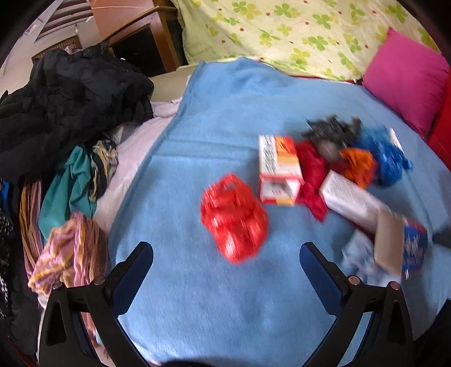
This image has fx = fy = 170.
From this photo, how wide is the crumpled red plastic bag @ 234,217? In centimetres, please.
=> 5.9 cm
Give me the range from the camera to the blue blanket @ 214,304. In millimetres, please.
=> That's 161 mm.
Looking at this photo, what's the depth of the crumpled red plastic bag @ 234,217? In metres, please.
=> The camera is 0.161 m from the crumpled red plastic bag @ 234,217.
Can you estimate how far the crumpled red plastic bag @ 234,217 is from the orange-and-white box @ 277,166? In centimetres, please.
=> It comes to 7.8 cm.
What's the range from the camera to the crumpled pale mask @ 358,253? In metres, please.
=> 0.136 m.
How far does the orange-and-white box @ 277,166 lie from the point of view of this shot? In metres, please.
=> It's roughly 0.189 m from the lens.
